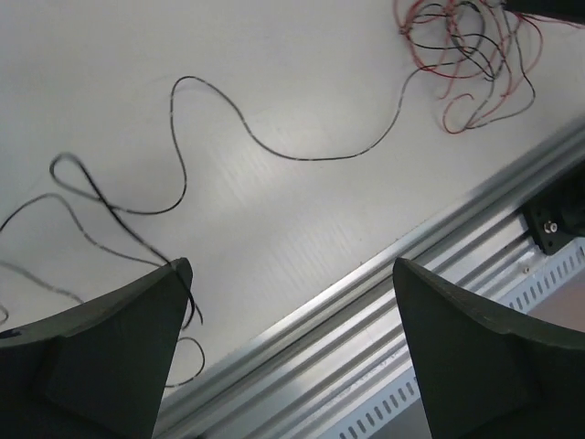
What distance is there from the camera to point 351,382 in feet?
1.209

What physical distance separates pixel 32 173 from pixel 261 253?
0.193 metres

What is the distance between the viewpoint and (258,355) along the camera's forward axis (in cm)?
34.3

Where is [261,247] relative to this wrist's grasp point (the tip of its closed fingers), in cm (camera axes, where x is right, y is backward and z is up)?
(-1.9, -17.9, -0.1)

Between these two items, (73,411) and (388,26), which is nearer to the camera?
(73,411)

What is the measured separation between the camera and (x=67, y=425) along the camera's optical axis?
0.242 feet

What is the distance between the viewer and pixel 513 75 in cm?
37.2

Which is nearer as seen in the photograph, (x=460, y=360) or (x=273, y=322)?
(x=460, y=360)

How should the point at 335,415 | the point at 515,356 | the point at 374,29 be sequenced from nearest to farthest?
1. the point at 515,356
2. the point at 374,29
3. the point at 335,415

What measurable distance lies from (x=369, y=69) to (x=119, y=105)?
0.732ft

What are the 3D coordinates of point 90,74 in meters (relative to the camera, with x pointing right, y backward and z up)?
(-0.152, -0.280, 0.120)

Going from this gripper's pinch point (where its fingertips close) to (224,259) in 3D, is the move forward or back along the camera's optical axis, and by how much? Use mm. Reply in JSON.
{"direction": "forward", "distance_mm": 172}

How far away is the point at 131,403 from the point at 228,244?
22.5cm

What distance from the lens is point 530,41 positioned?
0.373 metres

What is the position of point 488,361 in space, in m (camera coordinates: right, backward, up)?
(0.044, -0.076, -0.029)

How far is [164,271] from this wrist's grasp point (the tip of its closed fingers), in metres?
0.046

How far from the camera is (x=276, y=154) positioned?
0.321 m

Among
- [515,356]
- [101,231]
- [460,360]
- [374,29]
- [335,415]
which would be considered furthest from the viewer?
[335,415]

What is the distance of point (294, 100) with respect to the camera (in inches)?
12.57

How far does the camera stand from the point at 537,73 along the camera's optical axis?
0.380 metres

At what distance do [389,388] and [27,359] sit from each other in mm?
385

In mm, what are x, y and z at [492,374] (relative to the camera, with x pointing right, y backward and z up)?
(44, -74, -31)

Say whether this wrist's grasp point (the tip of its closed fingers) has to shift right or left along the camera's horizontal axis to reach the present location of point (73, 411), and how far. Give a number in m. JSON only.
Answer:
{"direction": "left", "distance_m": 0.042}

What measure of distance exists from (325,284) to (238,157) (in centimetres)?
14.6

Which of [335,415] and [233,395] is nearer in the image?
[233,395]

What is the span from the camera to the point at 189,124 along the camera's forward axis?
30.1 cm

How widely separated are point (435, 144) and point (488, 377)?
32.3cm
